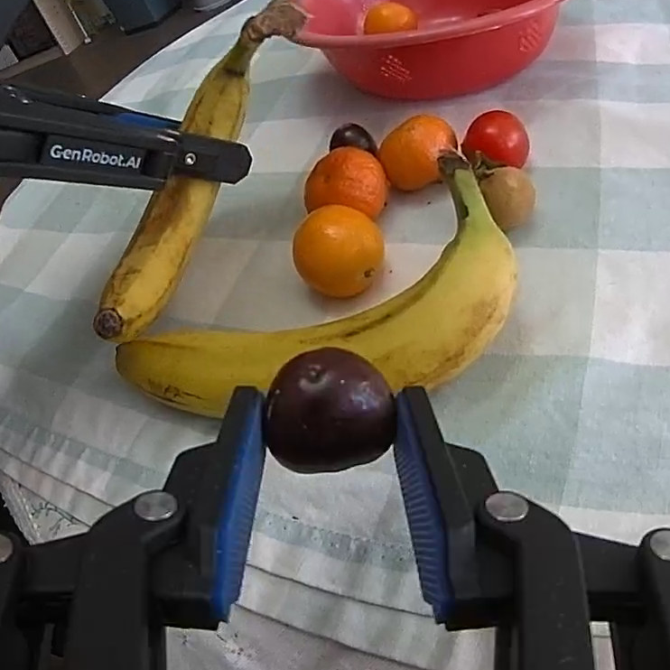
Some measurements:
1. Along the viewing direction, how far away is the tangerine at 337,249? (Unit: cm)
Approximately 21.0 centimetres.
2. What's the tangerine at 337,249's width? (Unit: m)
Approximately 0.036 metres.
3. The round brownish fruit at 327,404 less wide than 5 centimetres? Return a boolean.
True
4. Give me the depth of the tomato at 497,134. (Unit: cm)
Approximately 23.1 centimetres.
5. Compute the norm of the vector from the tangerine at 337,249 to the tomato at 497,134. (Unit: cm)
Approximately 9.0 centimetres.
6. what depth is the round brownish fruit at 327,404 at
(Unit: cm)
Approximately 10.6 centimetres.
